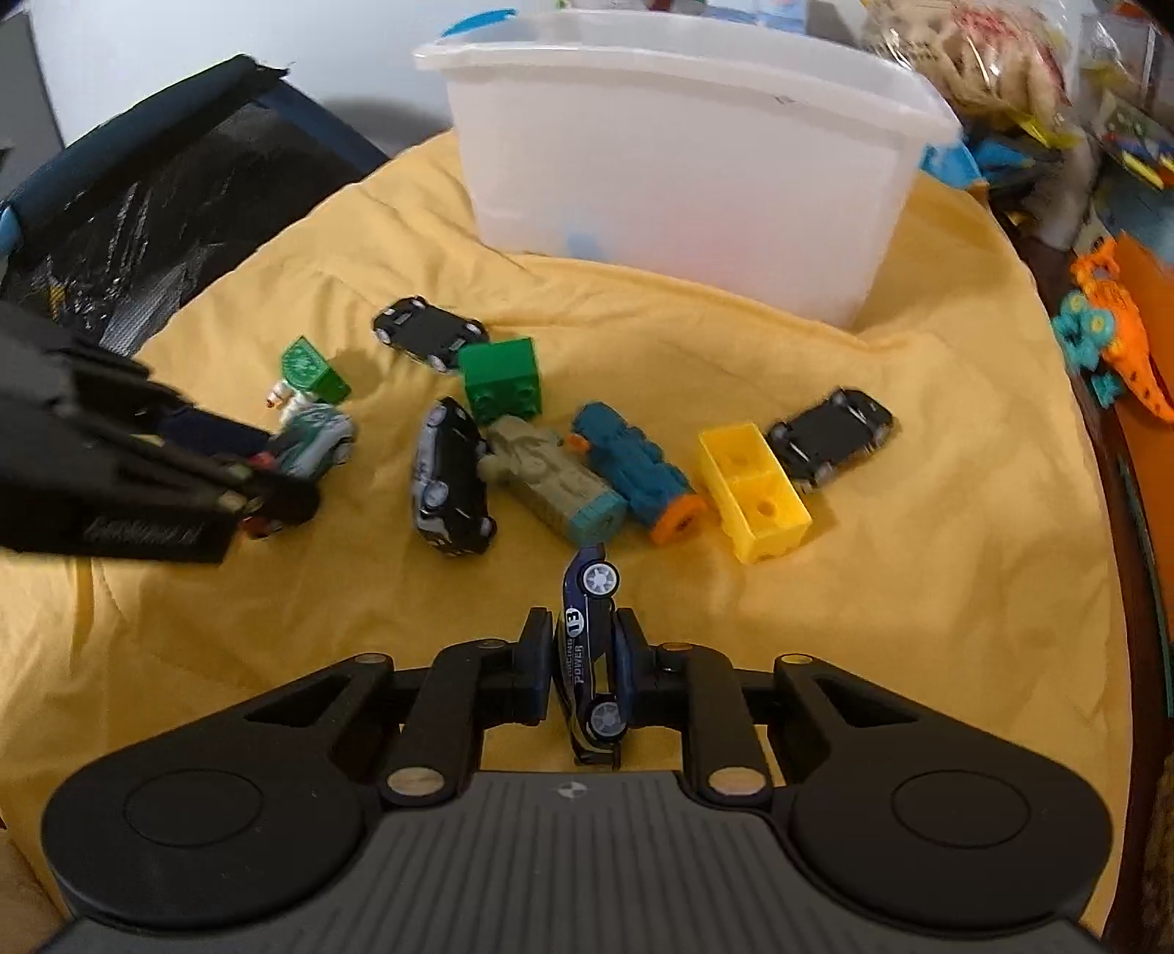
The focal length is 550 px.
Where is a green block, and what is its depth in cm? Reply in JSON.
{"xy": [499, 372], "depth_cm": 20.4}
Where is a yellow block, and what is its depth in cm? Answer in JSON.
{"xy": [764, 514], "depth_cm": 17.3}
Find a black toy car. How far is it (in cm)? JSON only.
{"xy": [817, 442], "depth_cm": 19.1}
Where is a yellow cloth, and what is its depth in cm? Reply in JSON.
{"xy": [955, 574], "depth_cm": 17.1}
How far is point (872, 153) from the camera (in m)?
0.16
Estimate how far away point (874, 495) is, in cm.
18.7
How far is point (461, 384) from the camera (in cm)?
22.5
